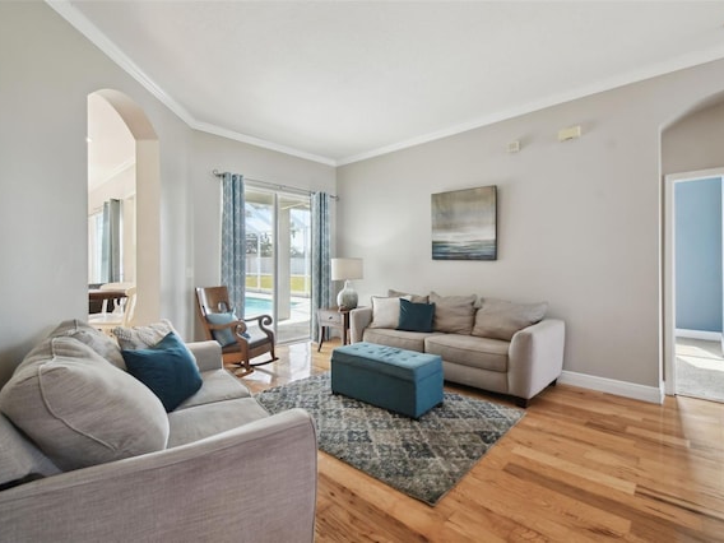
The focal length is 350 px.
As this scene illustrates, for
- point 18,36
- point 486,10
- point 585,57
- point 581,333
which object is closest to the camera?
point 18,36

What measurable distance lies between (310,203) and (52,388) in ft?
15.5

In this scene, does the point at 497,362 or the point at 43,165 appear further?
the point at 497,362

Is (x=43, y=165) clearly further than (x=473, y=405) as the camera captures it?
No

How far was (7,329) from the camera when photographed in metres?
1.81

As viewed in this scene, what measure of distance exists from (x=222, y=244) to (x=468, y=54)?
3415mm

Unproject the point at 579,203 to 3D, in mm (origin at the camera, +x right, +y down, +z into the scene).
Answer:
(2140, -671, 3411)

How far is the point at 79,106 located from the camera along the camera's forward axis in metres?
2.34

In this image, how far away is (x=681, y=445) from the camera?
2315 millimetres

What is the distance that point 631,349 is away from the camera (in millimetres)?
3140

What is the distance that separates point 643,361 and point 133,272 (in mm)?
7844

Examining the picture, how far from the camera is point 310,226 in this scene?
557 centimetres

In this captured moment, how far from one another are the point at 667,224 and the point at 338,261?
356 cm

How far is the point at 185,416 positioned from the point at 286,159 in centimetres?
417

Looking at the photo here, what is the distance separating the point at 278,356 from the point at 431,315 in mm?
2081

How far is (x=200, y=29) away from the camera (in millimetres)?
2504

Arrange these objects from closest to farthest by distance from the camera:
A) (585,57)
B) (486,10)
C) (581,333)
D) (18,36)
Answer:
(18,36), (486,10), (585,57), (581,333)

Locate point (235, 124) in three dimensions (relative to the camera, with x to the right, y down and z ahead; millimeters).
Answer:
(-1530, -1780, 4272)

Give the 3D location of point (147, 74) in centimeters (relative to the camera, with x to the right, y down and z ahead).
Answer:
(-189, -173, 312)

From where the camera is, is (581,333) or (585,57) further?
(581,333)

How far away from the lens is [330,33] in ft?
8.35

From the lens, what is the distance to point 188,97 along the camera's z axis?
3.58 m

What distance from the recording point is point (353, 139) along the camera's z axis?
4808 millimetres
